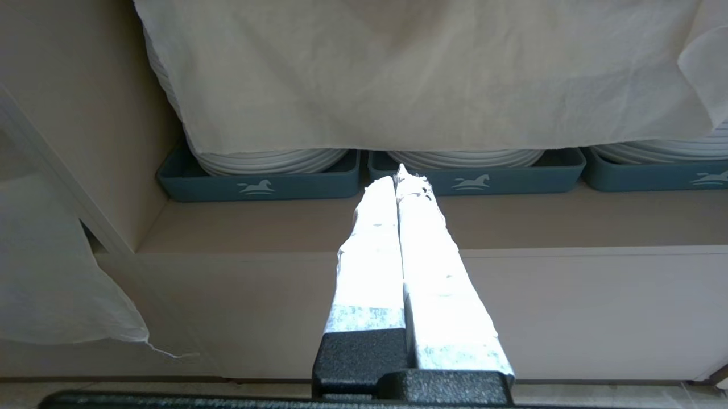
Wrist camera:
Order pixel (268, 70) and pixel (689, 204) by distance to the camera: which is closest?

Pixel (268, 70) is closer.

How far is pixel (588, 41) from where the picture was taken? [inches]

It's about 12.9 inches away.

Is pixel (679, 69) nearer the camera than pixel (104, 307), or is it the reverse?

Pixel (679, 69).

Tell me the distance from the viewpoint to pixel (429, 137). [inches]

It's roughly 15.7 inches from the lens.

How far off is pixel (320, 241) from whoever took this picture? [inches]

The depth is 16.3 inches.

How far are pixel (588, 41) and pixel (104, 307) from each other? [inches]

They're about 24.4 inches apart.

